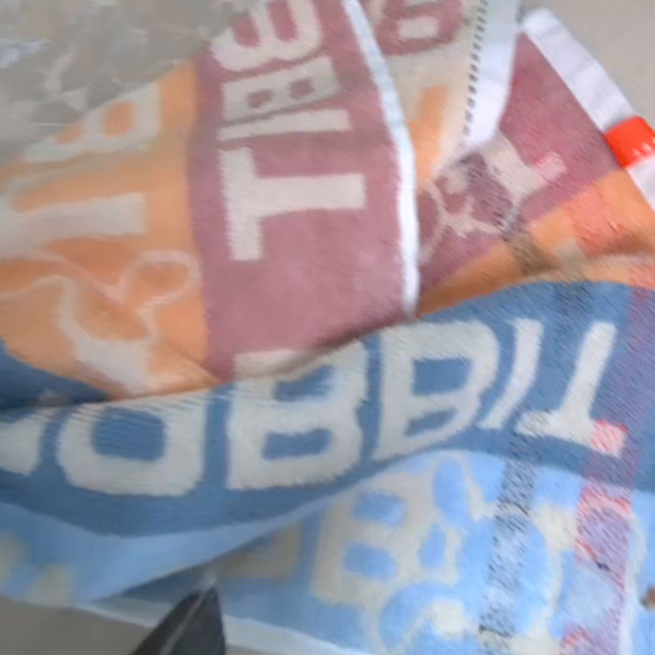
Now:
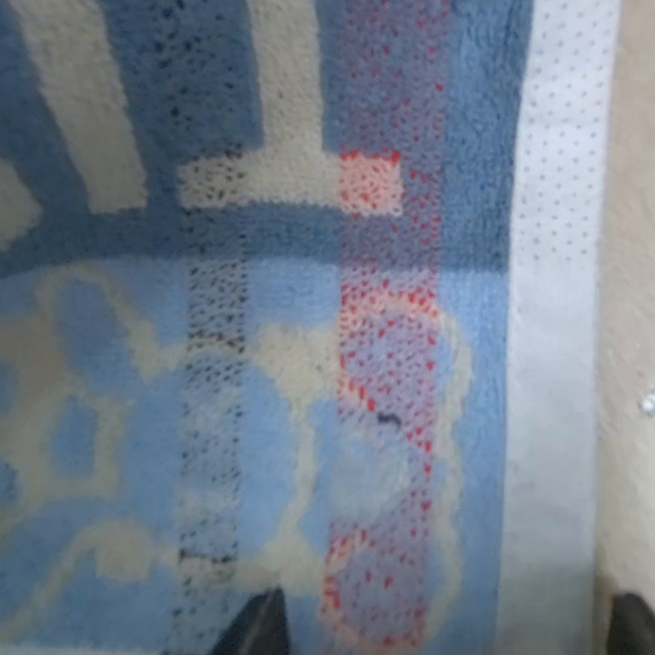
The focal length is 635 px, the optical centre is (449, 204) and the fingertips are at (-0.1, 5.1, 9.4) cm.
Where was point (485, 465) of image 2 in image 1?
[651, 601]
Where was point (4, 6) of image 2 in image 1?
[514, 346]
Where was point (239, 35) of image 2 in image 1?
[575, 364]
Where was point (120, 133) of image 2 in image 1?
[518, 396]
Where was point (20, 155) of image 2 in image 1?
[485, 400]
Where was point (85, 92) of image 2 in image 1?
[521, 379]
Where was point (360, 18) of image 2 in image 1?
[626, 365]
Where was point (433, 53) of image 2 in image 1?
[652, 385]
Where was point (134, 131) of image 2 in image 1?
[523, 396]
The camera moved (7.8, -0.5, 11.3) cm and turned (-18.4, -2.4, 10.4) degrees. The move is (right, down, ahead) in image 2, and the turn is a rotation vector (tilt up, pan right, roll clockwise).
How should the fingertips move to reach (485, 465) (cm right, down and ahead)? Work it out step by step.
In image 1: (651, 601)
Lens distortion: small
Without the rotation = (651, 601) rotated by (18.4, 2.4, -10.4) degrees = (698, 324)
Disparity in x = 698 - 485 = 213 px
Pixels from centre = 698 - 449 = 249 px
Depth = (focal length * move right - pixels from centre * move ahead) / disparity = (635 * 7.8 - 249 * 11.3) / 213 = (4953 - 2813.7) / 213 = 2139.3 / 213 = 10.0 cm
Right of the camera ~ 0.6 cm
Down from the camera ~ 3.8 cm
From the fingertips = (right, down, depth) - fingertips = (0.6, 3.8, 10.0) - (-0.1, 5.1, 9.4) = (0.7, -1.3, 0.6) cm
Would the fingertips close on that exact spot? maybe
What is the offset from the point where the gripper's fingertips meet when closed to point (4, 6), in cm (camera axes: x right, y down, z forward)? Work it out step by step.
In image 1: (514, 346)
Lens distortion: small
Without the rotation = (514, 346) rotated by (18.4, 2.4, -10.4) degrees = (546, 125)
Disparity in x = 546 - 4 = 542 px
Pixels from centre = 546 - 449 = 97 px
Depth = (focal length * move right - pixels from centre * move ahead) / disparity = (635 * 7.8 - 97 * 11.3) / 542 = (4953 - 1096.1) / 542 = 3856.9 / 542 = 7.1 cm
Right of the camera = (x - centre x) * depth / focal length = (4 - 449) * 7.1 / 635 = -5.0 cm
Down from the camera = (y - centre y) * depth / focal length = (6 - 204) * 7.1 / 635 = -2.2 cm
From the fingertips = (right, down, depth) - fingertips = (-5.0, -2.2, 7.1) - (-0.1, 5.1, 9.4) = (-4.9, -7.3, -2.3) cm
Would the fingertips close on that exact spot? no
